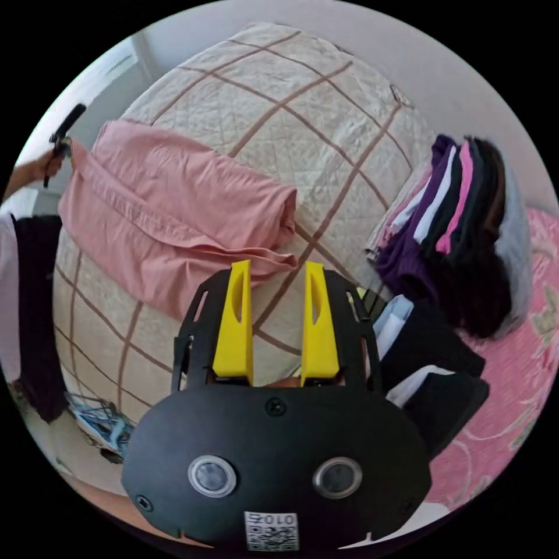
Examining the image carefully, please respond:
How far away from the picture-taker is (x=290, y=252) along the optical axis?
0.259 meters

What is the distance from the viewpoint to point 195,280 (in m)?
0.214

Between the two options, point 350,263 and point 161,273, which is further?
point 350,263

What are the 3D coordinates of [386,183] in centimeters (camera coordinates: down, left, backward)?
(-21.9, -22.9, -26.8)

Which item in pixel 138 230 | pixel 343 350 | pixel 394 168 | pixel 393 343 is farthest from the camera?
pixel 394 168

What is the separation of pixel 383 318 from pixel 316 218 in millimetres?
184

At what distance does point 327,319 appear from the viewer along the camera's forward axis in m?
0.078

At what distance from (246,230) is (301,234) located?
9.6 cm

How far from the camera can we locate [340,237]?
0.272 m

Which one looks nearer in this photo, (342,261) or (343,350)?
(343,350)

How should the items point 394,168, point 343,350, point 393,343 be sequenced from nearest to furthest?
1. point 343,350
2. point 393,343
3. point 394,168

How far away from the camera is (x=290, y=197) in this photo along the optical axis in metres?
0.214

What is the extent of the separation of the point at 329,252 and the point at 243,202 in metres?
0.163

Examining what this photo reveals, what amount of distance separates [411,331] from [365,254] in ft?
0.652

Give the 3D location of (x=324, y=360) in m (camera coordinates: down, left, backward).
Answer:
(0.032, -0.019, -0.063)

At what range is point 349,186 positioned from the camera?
9.98 inches

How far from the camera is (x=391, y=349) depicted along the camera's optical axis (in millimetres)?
136

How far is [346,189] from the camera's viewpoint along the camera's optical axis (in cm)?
25.4

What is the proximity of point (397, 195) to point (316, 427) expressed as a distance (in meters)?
0.418

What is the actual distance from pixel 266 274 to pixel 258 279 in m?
0.016

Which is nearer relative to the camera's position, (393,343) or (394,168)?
(393,343)

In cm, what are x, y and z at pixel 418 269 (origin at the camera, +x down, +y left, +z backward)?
(-2.3, -19.8, -18.4)

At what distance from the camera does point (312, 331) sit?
7.4cm
